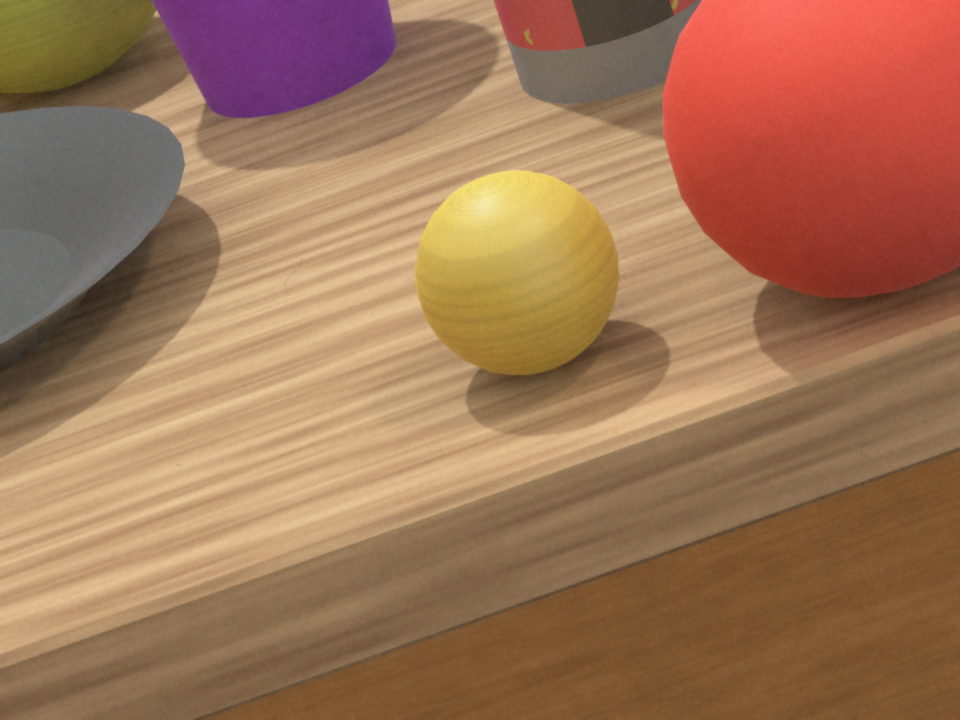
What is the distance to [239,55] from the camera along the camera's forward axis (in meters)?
0.789

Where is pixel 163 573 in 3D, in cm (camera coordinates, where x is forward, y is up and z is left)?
(59.5, -4.3, 6.4)

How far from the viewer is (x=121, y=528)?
0.618 metres

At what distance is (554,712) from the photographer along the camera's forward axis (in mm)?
1589

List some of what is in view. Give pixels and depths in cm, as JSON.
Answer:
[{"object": "ball", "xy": [517, 272], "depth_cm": 59.6}]

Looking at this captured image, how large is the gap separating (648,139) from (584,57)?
0.119ft

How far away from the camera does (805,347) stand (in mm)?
597

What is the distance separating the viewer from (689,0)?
736mm

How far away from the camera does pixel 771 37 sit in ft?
1.872

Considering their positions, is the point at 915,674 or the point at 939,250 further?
the point at 915,674

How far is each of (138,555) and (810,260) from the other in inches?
5.91

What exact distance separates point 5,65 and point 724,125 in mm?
323

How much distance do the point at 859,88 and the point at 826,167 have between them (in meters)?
0.016

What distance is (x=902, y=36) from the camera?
56.4cm

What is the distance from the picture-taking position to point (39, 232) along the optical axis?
30.09 inches

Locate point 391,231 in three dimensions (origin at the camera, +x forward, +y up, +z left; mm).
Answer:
(708, 31, 21)

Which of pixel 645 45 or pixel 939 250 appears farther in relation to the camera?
pixel 645 45

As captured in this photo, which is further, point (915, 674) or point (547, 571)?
point (915, 674)
